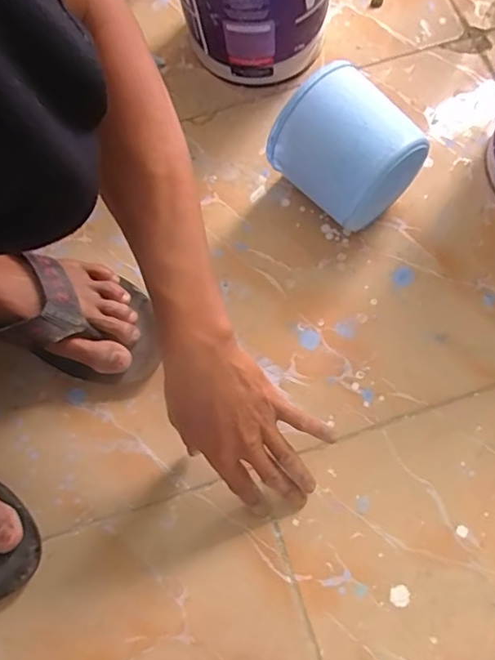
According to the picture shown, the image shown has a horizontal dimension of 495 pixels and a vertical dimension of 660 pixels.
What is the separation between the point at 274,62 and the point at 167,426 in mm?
418

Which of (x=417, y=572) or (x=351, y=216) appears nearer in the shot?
(x=417, y=572)

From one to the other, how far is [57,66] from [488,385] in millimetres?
447

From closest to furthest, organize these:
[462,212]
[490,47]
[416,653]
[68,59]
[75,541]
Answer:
1. [68,59]
2. [416,653]
3. [75,541]
4. [462,212]
5. [490,47]

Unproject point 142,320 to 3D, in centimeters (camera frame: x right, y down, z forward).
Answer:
(-10.4, -0.9, 55.2)

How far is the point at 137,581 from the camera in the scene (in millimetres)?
481

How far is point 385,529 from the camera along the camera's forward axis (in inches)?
18.80

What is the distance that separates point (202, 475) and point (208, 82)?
46.6 cm

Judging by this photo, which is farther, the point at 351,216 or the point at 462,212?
the point at 462,212

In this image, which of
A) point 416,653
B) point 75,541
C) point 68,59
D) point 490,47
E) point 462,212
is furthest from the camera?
point 490,47

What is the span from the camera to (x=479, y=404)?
1.665ft

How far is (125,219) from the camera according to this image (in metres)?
0.39

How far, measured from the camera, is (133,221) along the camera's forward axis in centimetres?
39.0

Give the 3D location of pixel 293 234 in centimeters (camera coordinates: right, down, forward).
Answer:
(5.1, -10.2, 58.6)

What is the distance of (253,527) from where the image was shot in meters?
0.49

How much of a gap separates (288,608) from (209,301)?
0.28m

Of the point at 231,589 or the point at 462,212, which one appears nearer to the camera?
the point at 231,589

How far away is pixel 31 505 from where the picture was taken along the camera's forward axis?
509 mm

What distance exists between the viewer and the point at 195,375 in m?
0.40

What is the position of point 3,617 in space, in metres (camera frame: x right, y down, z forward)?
(-0.212, 0.252, 0.483)

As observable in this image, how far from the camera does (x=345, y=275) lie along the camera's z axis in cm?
56.6

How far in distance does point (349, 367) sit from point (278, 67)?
1.164ft

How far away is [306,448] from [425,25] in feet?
1.74
